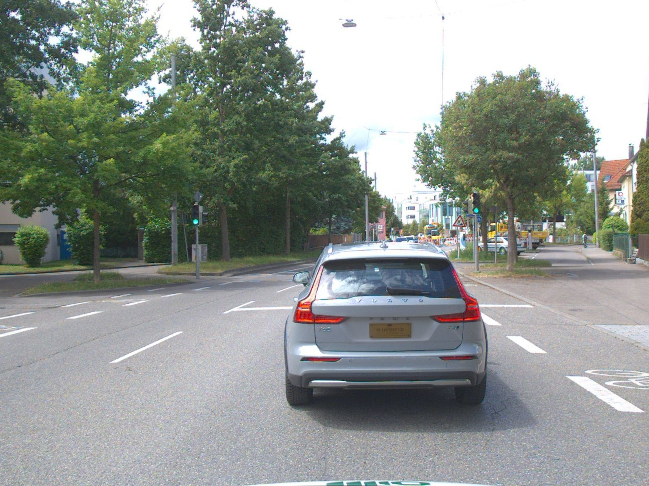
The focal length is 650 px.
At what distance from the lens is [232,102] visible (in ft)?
121

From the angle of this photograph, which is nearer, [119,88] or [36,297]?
[36,297]

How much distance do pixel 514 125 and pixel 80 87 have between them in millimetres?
16679

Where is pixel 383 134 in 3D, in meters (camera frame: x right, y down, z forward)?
(4.54, -7.89, 49.74)

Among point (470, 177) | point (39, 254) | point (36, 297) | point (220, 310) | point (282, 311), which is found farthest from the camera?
point (39, 254)

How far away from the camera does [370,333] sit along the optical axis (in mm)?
5319

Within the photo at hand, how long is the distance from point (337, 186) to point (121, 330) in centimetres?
3631

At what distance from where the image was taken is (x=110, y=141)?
73.6ft

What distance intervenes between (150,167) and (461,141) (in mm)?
11783

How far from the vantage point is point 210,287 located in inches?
978

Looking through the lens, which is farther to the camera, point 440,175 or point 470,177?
point 440,175

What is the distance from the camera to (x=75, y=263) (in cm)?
3901

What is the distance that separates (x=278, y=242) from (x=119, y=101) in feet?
110

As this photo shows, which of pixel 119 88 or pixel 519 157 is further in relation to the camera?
pixel 119 88

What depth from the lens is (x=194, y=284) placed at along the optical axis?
1070 inches

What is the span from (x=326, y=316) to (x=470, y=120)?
1873 cm

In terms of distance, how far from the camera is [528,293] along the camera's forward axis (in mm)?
17240

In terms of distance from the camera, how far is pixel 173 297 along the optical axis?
20.5m

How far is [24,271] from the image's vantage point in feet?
119

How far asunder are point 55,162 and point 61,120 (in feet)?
4.76

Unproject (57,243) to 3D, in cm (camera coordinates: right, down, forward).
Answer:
(-1799, 1, 4477)

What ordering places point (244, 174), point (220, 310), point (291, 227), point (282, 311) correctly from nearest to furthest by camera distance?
point (282, 311), point (220, 310), point (244, 174), point (291, 227)

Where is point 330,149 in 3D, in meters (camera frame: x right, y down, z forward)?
(0.46, -6.67, 48.76)
